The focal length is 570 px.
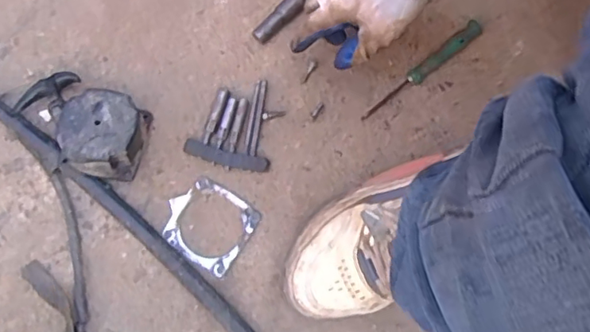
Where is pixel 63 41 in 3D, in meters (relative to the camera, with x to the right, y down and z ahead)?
(-0.262, -0.140, 0.627)

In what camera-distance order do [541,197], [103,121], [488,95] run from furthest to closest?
1. [488,95]
2. [103,121]
3. [541,197]

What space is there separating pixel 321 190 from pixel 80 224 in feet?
0.855

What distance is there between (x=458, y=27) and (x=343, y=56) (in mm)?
147

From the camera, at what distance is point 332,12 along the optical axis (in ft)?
1.693

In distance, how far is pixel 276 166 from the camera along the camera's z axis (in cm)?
60.6

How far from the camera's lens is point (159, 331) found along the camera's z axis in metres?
0.586

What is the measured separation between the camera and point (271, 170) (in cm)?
60.5

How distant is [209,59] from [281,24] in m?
0.087

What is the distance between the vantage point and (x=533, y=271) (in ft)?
0.457

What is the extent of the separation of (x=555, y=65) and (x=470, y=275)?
0.518m

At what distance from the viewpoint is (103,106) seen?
566 millimetres

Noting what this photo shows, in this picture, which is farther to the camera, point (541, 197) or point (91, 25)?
point (91, 25)

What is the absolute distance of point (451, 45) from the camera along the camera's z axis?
611 mm

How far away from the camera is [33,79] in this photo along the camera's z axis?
0.621 meters

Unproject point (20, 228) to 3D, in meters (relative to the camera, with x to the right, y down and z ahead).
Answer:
(-0.296, 0.067, 0.598)

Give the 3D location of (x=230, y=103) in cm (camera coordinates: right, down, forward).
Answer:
(-6.9, -6.7, 60.4)

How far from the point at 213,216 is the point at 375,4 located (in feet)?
0.885

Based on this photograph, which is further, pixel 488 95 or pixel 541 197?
pixel 488 95

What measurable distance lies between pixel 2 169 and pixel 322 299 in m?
0.376

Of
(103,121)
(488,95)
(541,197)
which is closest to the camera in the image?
(541,197)

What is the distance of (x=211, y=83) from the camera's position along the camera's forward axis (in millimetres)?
614
